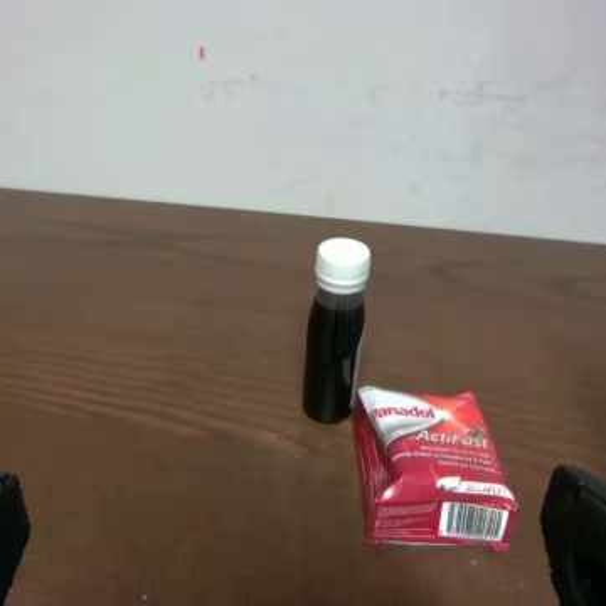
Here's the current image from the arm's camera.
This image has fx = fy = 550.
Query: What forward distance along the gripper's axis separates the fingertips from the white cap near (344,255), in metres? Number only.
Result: 0.211
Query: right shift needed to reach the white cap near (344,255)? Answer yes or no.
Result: yes
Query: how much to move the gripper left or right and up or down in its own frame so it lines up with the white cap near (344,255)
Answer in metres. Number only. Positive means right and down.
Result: [0.040, 0.035]
